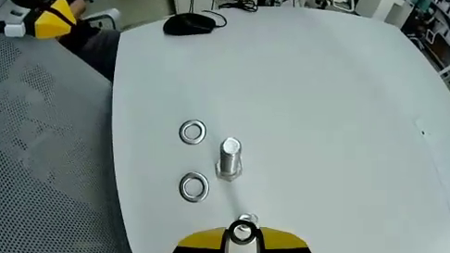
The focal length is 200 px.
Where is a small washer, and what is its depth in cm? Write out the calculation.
Pixel: (194, 122)
Edge pixels: (180, 132), (206, 132)
Span in pixels = 206 - 180 = 26 px
Real span ~ 3.5 cm
Distance = focal length * real span / span in pixels = 200 * 3.5 / 26 = 26.9 cm
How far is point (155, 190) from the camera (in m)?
0.218
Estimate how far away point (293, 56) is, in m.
0.346
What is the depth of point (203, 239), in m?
0.090
